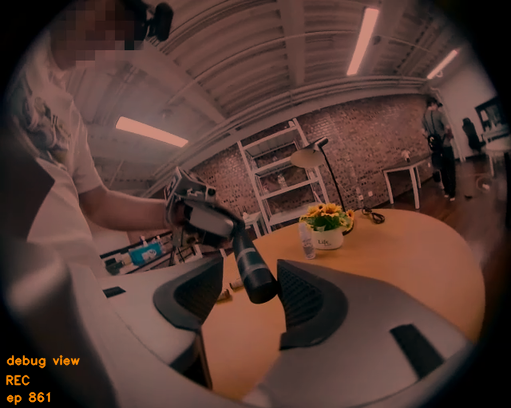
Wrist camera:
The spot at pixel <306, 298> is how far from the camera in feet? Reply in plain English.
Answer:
Depth: 0.2 feet.
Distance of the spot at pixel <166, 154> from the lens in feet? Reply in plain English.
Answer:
I'd say 9.0 feet.
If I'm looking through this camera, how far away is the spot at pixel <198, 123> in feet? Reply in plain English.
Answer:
That's 7.4 feet.
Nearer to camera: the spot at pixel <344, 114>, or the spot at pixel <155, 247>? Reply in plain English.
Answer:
That would be the spot at pixel <155, 247>.
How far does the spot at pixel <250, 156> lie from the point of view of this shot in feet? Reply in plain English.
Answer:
Approximately 7.4 feet.
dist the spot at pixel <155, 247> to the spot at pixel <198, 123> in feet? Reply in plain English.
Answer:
8.3 feet or so.
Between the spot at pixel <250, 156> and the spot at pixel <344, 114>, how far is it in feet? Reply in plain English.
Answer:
roughly 7.4 feet
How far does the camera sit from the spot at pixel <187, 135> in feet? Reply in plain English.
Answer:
Its depth is about 8.1 feet.
